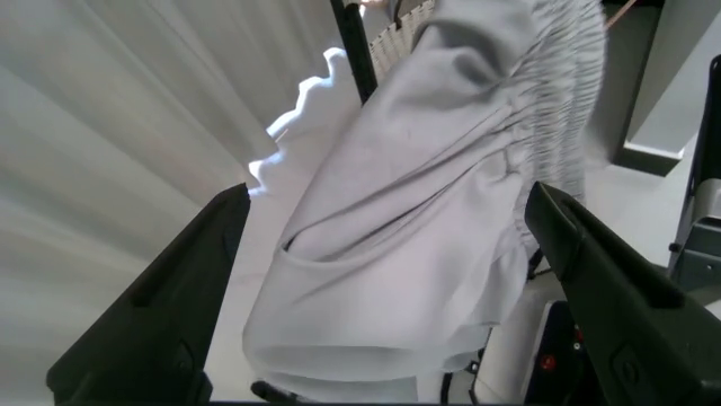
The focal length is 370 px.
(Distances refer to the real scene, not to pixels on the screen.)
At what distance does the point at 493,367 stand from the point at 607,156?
83.2cm

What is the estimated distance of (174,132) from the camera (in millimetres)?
1104

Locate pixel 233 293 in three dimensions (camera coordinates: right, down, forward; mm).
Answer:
(-427, 306, 1243)

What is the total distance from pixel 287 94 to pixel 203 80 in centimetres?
44.6

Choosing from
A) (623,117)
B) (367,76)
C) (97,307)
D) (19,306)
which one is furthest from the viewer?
(623,117)

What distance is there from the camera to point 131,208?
1.077m

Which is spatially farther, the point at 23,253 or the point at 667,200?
the point at 667,200

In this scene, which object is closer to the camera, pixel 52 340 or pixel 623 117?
pixel 52 340

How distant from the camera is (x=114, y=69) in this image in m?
0.906

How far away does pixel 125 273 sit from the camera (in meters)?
1.118

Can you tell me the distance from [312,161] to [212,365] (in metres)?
0.794

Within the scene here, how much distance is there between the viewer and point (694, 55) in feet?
2.662

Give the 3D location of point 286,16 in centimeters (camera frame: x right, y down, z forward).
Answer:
(-27.1, -71.1, 136.7)

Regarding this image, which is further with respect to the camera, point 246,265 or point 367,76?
point 246,265

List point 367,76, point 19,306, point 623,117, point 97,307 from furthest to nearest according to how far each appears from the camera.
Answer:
point 623,117 → point 97,307 → point 19,306 → point 367,76

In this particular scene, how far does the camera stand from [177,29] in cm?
100.7

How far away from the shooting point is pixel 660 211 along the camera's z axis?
1.087 m

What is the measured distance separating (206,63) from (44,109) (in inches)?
17.46

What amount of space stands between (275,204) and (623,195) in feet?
3.875

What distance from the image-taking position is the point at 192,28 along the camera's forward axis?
105.1 cm

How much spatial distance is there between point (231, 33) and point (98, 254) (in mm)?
785

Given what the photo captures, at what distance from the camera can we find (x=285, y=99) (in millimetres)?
1522

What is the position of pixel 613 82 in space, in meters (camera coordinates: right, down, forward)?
(0.936, -0.447, 1.325)
